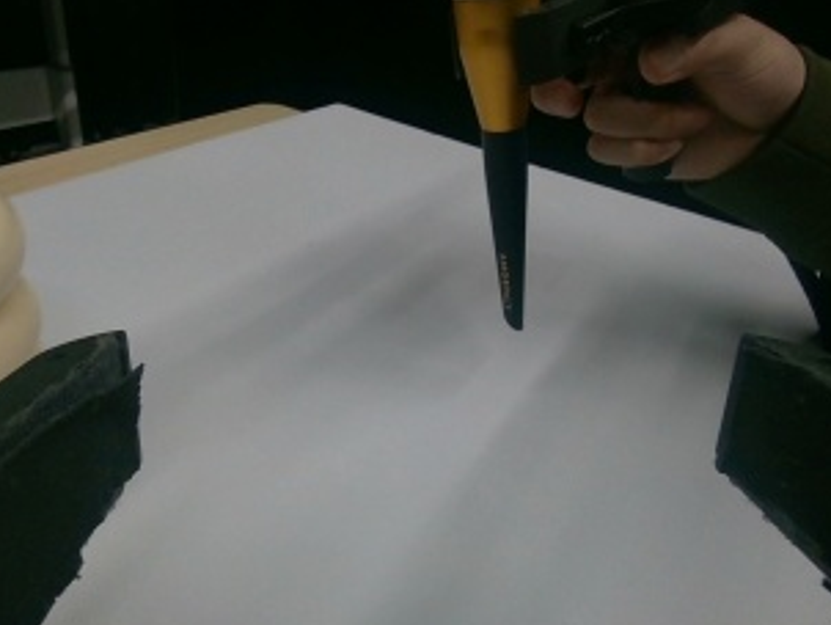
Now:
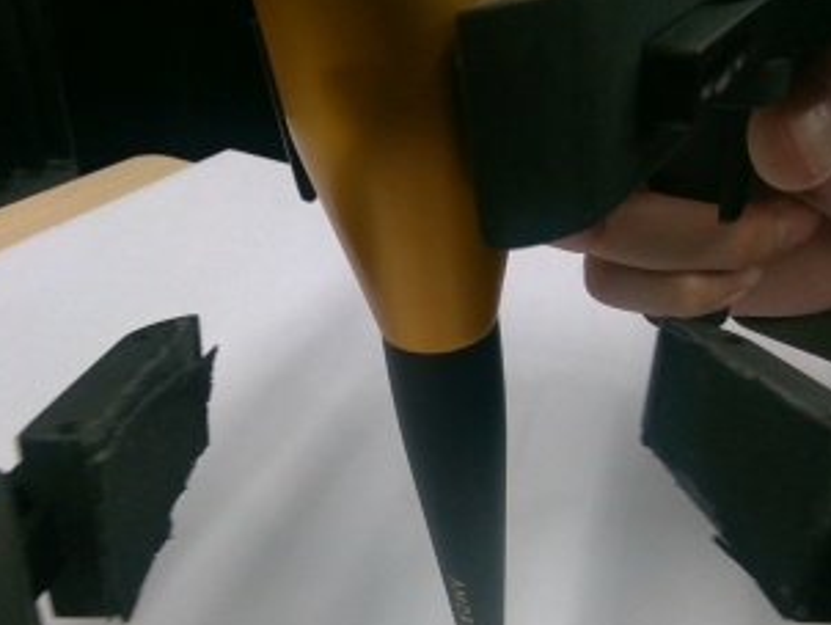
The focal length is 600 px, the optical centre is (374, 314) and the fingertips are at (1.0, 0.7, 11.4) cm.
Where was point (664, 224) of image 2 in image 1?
[623, 111]
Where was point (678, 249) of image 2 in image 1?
[630, 125]
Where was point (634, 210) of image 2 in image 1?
[608, 104]
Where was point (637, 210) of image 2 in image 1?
[609, 104]
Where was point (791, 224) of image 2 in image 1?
[694, 115]
